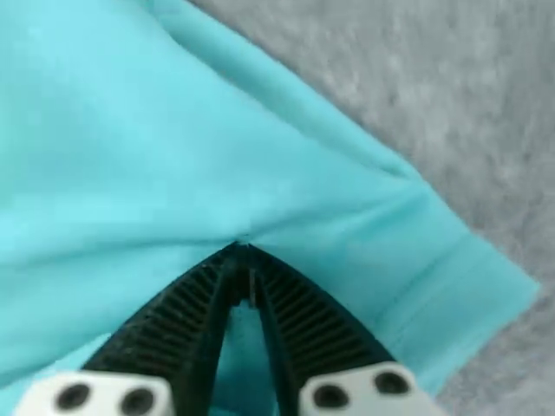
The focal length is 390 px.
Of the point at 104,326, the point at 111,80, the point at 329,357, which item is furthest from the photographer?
the point at 104,326

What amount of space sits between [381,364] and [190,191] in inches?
2.94

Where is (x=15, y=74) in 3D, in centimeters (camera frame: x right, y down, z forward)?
(-7.3, -3.6, 11.2)

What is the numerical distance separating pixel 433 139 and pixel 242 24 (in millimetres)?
69

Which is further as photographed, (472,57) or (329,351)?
(472,57)

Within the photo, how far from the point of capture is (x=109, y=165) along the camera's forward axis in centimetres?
12.2

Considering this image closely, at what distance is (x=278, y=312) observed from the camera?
99mm

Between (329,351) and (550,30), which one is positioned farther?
(550,30)

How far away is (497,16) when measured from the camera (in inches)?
4.46

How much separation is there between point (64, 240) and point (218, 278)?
54 millimetres

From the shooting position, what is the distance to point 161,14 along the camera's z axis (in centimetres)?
10.9

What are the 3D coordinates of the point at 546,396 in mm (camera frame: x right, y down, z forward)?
(119, 84, 168)

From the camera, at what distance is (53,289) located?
13.3cm

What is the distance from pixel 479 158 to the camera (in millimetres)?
129

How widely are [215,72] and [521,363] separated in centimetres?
16.4

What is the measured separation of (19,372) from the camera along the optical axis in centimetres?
14.1

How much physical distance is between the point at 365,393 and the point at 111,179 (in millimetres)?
94

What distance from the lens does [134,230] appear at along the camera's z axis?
127 millimetres

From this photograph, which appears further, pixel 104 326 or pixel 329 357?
pixel 104 326

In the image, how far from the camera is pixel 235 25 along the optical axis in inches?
4.49

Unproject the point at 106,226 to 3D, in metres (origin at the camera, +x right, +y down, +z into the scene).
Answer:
(-0.053, 0.008, 0.126)

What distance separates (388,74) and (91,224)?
10.3 cm

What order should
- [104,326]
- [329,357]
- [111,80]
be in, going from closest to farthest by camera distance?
[329,357] < [111,80] < [104,326]
